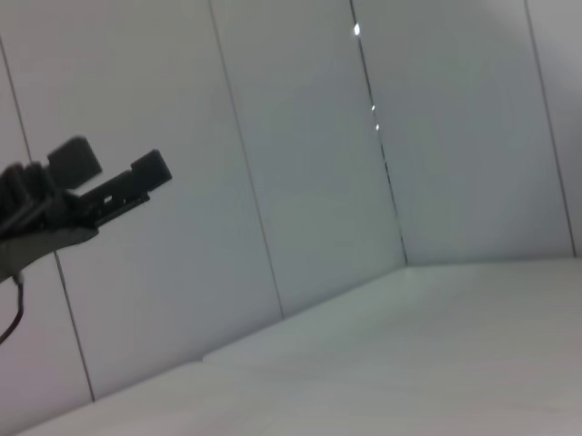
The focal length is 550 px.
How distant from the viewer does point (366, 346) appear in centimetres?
78.7

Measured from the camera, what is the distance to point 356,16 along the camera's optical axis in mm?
1314

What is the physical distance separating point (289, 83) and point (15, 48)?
0.525 meters

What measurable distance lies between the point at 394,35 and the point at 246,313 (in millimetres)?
699

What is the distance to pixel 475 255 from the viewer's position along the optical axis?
3.918 ft

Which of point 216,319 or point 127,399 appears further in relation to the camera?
point 216,319

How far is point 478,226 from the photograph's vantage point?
3.853 ft

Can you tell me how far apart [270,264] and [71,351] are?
397 millimetres

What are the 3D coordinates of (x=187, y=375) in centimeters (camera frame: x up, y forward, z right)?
(-24.4, 86.4, -17.0)

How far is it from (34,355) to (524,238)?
89.7cm

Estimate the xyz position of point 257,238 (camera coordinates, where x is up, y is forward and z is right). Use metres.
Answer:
(-0.037, 1.073, -0.076)

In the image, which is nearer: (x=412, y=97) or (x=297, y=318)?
(x=297, y=318)

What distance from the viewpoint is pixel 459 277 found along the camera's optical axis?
3.576 ft

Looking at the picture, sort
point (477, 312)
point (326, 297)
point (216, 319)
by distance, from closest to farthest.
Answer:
1. point (477, 312)
2. point (216, 319)
3. point (326, 297)

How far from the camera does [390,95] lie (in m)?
1.283

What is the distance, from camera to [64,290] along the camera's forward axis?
2.726 ft

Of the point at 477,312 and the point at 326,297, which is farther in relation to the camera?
the point at 326,297

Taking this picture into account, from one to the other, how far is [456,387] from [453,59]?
78.2 centimetres

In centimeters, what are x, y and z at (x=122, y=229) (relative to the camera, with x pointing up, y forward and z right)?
(-1.6, 90.2, -28.4)

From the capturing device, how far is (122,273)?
892 millimetres

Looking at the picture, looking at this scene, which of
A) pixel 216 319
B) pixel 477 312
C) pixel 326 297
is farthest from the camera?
pixel 326 297

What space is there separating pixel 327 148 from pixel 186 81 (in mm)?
353

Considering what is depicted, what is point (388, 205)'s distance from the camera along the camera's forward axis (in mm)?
1329
